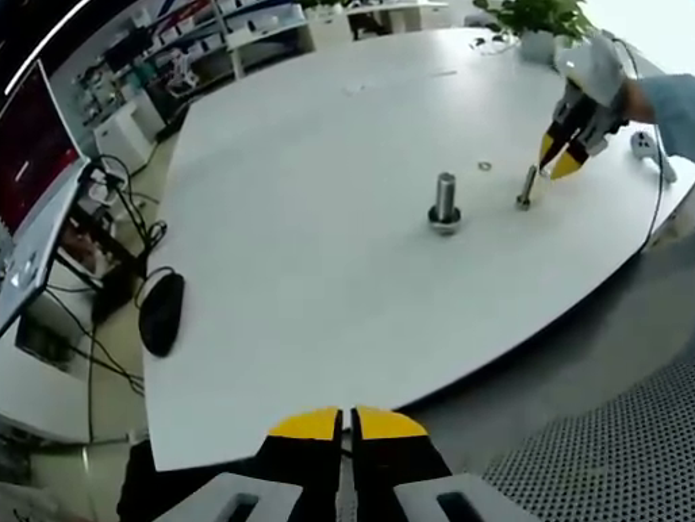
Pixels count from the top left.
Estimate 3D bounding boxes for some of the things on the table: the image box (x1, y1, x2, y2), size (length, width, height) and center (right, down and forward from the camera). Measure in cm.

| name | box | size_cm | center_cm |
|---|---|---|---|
| small metal bolt | [427, 173, 461, 235] | [3.4, 2.4, 6.8] | [10.1, -5.5, 28.1] |

